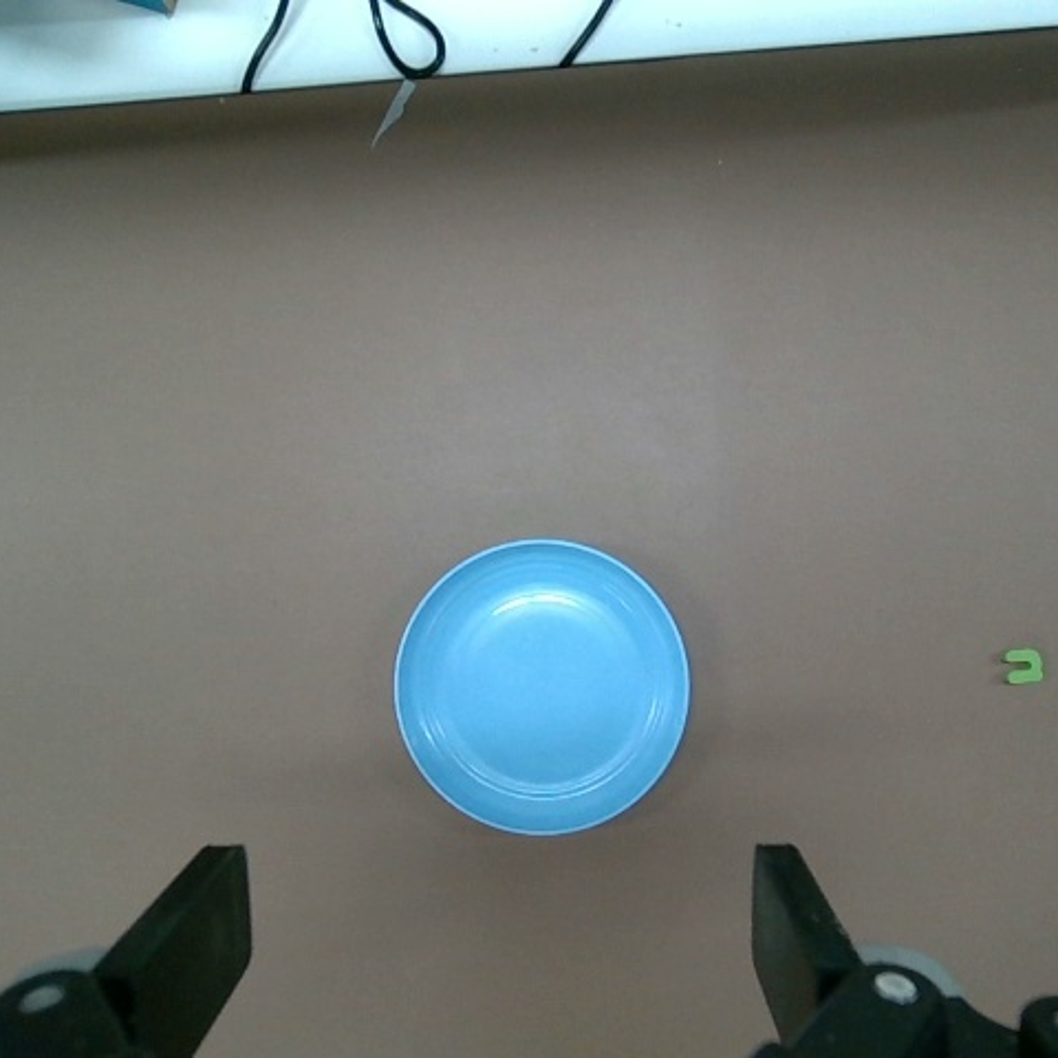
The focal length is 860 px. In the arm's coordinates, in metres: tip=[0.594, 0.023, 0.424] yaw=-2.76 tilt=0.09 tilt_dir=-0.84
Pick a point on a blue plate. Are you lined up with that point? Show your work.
Blue plate: at (543, 662)
Going straight down, the gripper lands at: (564, 626)
Error right in the picture ≈ -0.015 m
Error up in the picture ≈ -0.024 m
Picture right, in the arm's axes = (cos(yaw), sin(yaw)) = (cos(-2.76), sin(-2.76)) = (-0.928, -0.372)
Picture up, in the arm's axes = (-sin(yaw), cos(yaw)) = (0.372, -0.928)
Move = error right × picture right + error up × picture up = -0.015 × (-0.928, -0.372) + (-0.024) × (0.372, -0.928) = (0.005, 0.028) m
Goal = tip + move = (0.594, 0.023) + (0.005, 0.028) = (0.599, 0.051) m
Length of the move = √(0.005² + 0.028²) = 0.028 m
Lined up (within 0.02 m)? 0.028 ≥ 0.02, so no
